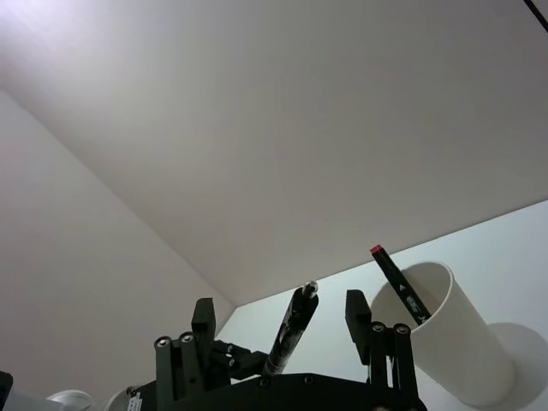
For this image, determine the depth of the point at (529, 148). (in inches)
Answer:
15.8 inches
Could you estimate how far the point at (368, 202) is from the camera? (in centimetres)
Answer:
57.4 centimetres
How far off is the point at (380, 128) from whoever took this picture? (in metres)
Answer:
0.481 metres
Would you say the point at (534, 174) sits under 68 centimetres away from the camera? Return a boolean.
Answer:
True
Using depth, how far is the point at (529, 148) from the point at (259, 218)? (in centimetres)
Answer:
49.5 centimetres
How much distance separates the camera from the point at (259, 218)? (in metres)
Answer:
0.750 metres
